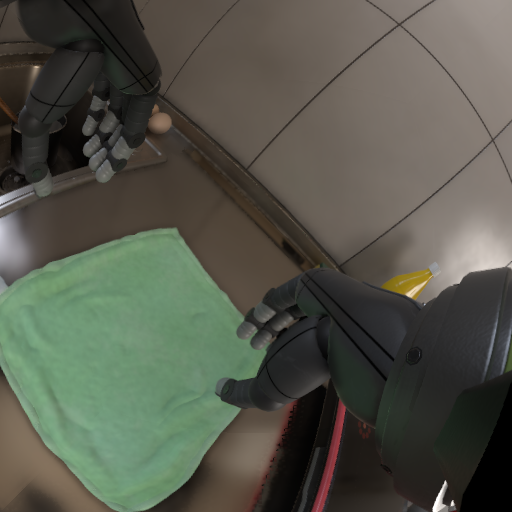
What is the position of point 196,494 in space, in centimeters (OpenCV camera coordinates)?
(-4.9, 19.7, 10.6)

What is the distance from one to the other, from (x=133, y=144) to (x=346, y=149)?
0.385 m

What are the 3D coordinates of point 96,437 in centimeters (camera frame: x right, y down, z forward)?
(-11.4, 13.0, 9.4)

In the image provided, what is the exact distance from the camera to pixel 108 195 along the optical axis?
0.230 meters

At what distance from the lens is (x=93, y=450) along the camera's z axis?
86mm

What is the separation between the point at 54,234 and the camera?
0.158m

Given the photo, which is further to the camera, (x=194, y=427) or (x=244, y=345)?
(x=244, y=345)

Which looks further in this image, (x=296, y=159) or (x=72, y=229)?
(x=296, y=159)

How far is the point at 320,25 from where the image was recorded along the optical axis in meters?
0.262

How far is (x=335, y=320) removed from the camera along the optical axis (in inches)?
2.69

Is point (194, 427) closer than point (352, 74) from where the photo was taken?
Yes

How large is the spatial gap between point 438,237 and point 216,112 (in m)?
0.556

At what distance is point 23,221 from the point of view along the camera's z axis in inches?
5.32

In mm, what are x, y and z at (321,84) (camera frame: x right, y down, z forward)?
(124, -326, 330)

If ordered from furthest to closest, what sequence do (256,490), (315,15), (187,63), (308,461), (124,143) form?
(187,63) > (315,15) > (308,461) > (256,490) > (124,143)

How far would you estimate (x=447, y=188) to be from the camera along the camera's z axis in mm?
328

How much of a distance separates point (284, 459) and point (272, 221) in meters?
0.422

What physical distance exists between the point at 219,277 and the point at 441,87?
0.537 meters

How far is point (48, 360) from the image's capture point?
10.3 cm

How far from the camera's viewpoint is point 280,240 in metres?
0.453

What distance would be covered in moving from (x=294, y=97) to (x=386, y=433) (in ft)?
1.569

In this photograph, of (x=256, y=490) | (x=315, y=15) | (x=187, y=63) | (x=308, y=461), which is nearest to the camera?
(x=256, y=490)

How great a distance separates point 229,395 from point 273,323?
6.9cm
